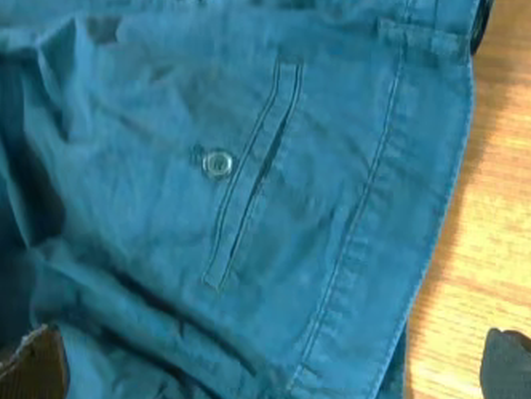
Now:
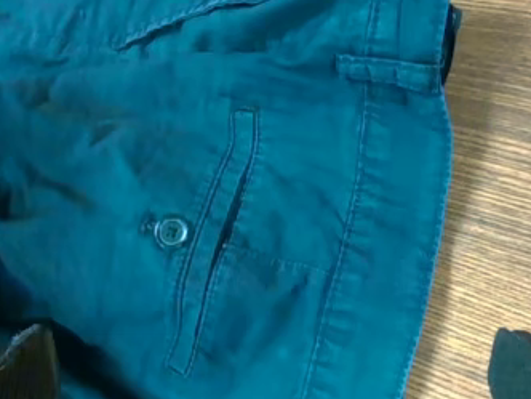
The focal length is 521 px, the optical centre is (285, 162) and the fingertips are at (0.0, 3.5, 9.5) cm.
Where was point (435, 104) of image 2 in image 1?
[462, 71]
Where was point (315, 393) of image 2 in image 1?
[331, 313]
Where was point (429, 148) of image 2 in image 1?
[452, 109]
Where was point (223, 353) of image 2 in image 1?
[252, 273]
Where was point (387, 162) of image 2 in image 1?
[413, 119]
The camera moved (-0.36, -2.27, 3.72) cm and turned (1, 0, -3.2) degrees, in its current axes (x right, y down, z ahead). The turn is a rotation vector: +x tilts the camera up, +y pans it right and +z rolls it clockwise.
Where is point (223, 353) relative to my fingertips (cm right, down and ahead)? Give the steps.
Match in image 1: (252, 273)
Lens distortion: small
Without the rotation = (252, 273) rotated by (-1, 0, 3.2) degrees = (245, 281)
Disparity in y = 281 − 353 = -72 px
Pixels from centre = 281 − 162 = 119 px
Depth = (focal length × move down − pixels from centre × move ahead) ÷ disparity = (521 × (-2.27) − 119 × 3.72) ÷ (-72) = (-1182.67 − 442.68) ÷ (-72) = -1625.35 ÷ (-72) = 22.6 cm
Right of the camera = (x − centre x) × depth ÷ focal length = (223 − 285) × 22.6 ÷ 521 = -2.7 cm
Down from the camera = (y − centre y) × depth ÷ focal length = (353 − 162) × 22.6 ÷ 521 = 8.3 cm
From the fingertips = (right, down, depth) − fingertips = (-2.7, 8.3, 22.6) − (0.0, 3.5, 9.5) = (-2.7, 4.8, 13.1) cm
Would closing now pinch that exact spot? no
